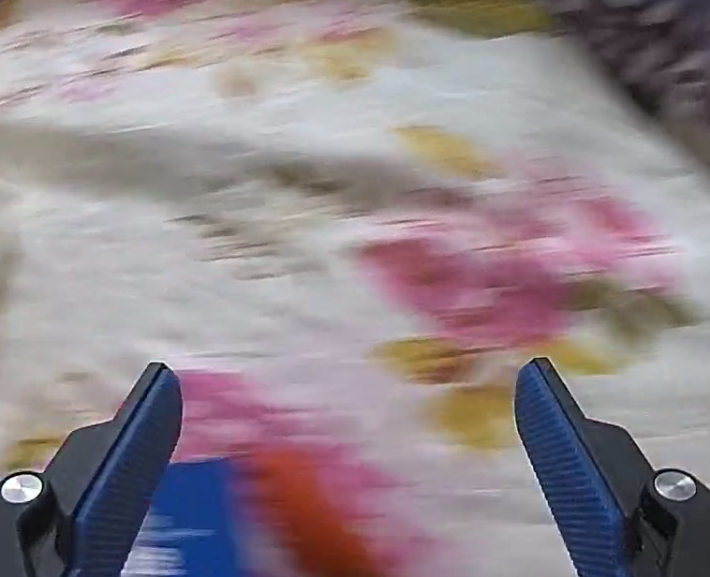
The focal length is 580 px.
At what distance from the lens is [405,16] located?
324mm

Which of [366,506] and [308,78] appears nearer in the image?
[366,506]

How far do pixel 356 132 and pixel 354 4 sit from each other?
0.12 metres

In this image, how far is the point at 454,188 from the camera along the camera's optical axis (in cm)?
26.1

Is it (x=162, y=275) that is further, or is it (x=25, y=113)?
(x=25, y=113)

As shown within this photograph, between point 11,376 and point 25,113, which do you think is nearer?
point 11,376

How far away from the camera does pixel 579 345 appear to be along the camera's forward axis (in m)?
0.23

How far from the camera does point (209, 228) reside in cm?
26.4

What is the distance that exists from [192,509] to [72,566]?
0.13 m

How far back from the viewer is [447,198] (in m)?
0.26

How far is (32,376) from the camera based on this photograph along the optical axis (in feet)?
0.77

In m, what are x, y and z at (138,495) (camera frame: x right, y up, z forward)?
(-0.038, -0.037, 0.093)

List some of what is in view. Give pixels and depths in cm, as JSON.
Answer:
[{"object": "bed", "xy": [266, 188], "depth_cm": 26.8}, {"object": "blurred blue packet", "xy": [198, 528], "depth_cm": 18.7}]

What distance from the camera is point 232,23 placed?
1.070ft

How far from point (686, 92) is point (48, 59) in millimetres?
458

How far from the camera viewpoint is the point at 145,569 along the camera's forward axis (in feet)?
0.59

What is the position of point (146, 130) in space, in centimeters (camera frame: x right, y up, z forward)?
(-11.0, 8.1, 28.2)

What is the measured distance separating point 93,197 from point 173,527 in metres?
0.18
